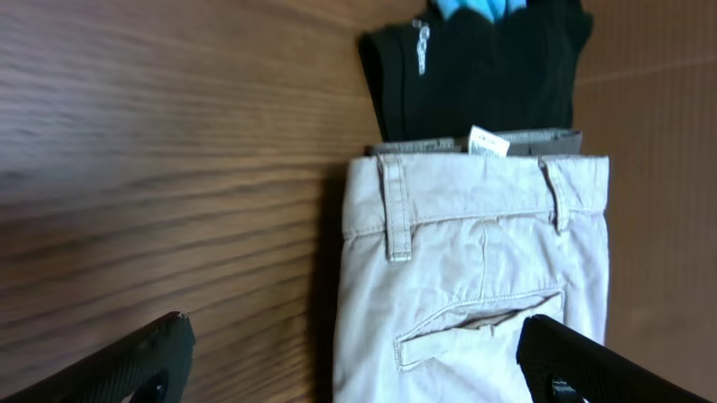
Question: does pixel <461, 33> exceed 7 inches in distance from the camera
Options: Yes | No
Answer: Yes

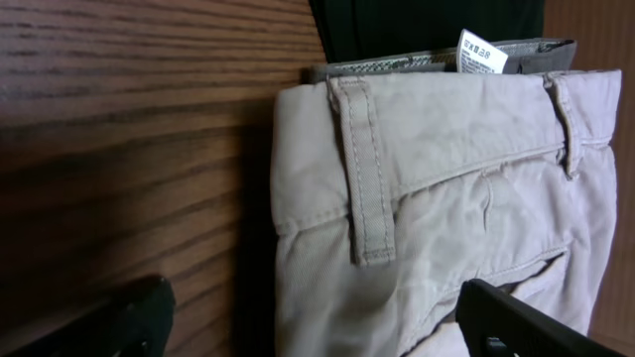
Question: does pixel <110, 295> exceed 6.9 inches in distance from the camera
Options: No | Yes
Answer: No

